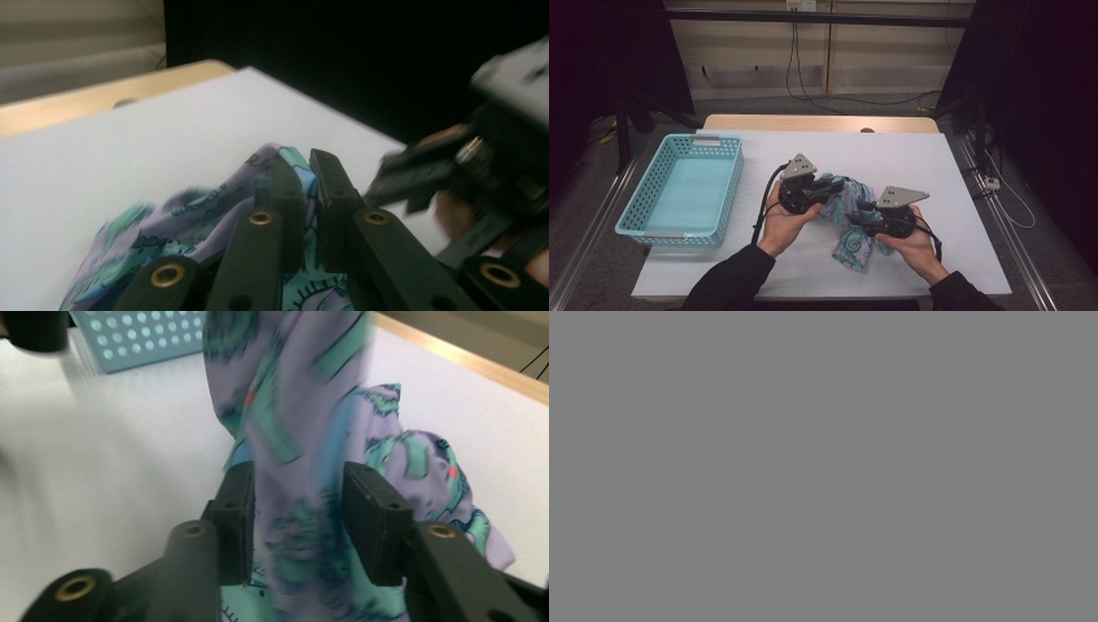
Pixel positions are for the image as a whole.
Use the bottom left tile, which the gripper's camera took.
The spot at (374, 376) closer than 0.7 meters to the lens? yep
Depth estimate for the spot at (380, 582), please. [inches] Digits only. 3.0
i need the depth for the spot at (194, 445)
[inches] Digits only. 9.8
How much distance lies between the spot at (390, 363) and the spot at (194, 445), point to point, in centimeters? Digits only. 27.0
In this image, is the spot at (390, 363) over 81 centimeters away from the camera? nope
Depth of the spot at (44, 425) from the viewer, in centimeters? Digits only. 26.1
